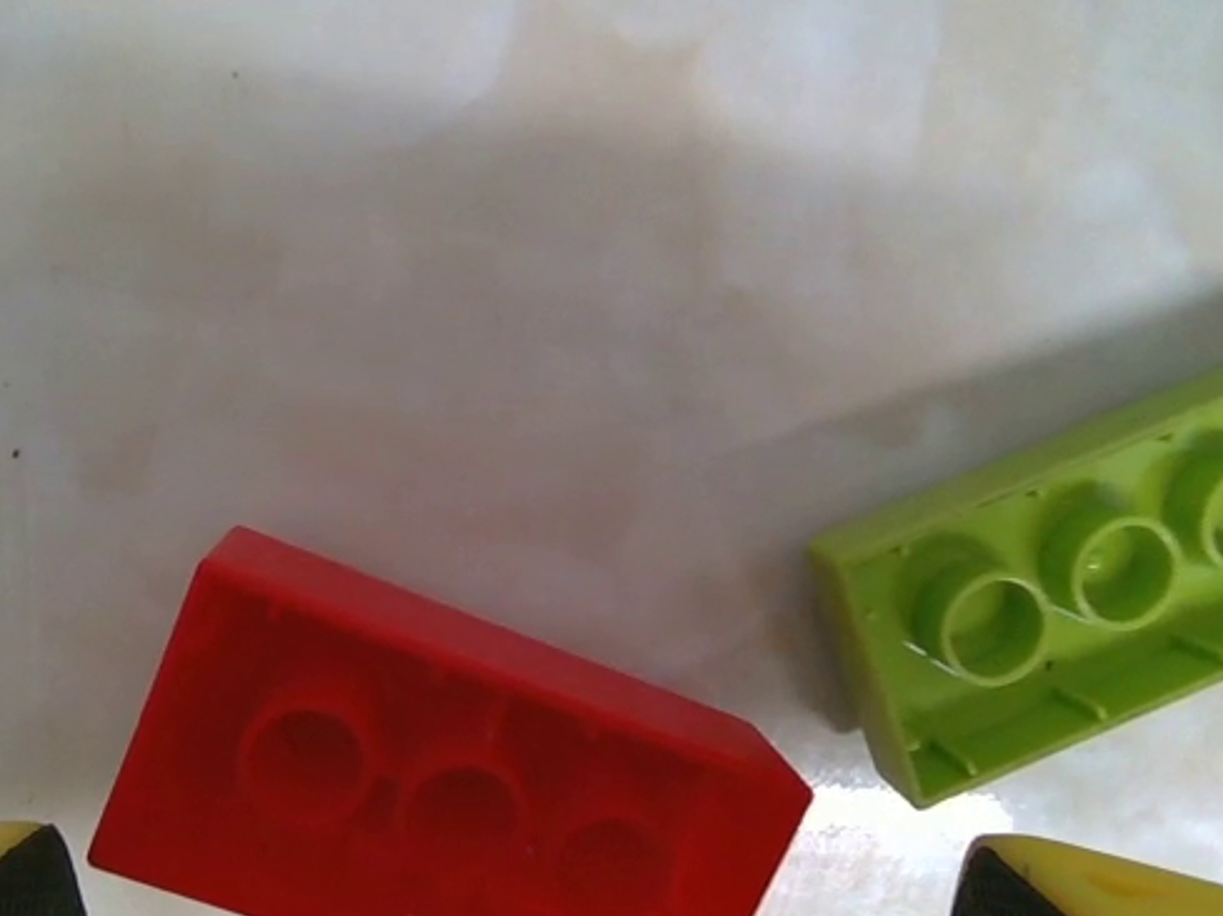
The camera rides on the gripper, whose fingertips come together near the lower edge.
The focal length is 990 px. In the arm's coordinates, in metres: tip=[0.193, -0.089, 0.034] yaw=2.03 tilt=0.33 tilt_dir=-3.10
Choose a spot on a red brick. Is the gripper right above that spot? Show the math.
Red brick: at (443, 827)
Where the gripper would land: (501, 839)
Gap right in the image ≈ -0.006 m
Gap up in the image ≈ 0.001 m
Image right, in the arm's axes = (cos(yaw), sin(yaw)) = (cos(2.03), sin(2.03)) = (-0.443, 0.896)
Image up, in the arm's axes = (-sin(yaw), cos(yaw)) = (-0.896, -0.443)
Move = gap right × image right + gap up × image up = -0.006 × (-0.443, 0.896) + 0.001 × (-0.896, -0.443) = (0.002, -0.006) m
Goal = tip + move = (0.193, -0.089) + (0.002, -0.006) = (0.195, -0.095) m
Distance to move = √(0.002² + (-0.006)²) = 0.006 m
Lined up (within 0.02 m)? 0.006 < 0.02, so yes
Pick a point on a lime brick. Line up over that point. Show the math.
Lime brick: at (1084, 574)
Where the gripper would land: (501, 839)
Gap right in the image ≈ 0.069 m
Gap up in the image ≈ 0.024 m
Image right, in the arm's axes = (cos(yaw), sin(yaw)) = (cos(2.03), sin(2.03)) = (-0.443, 0.896)
Image up, in the arm's axes = (-sin(yaw), cos(yaw)) = (-0.896, -0.443)
Move = gap right × image right + gap up × image up = 0.069 × (-0.443, 0.896) + 0.024 × (-0.896, -0.443) = (-0.052, 0.051) m
Goal = tip + move = (0.193, -0.089) + (-0.052, 0.051) = (0.141, -0.038) m
Distance to move = √((-0.052)² + 0.051²) = 0.073 m
Already lined up (within 0.02 m)? 0.073 ≥ 0.02, so no
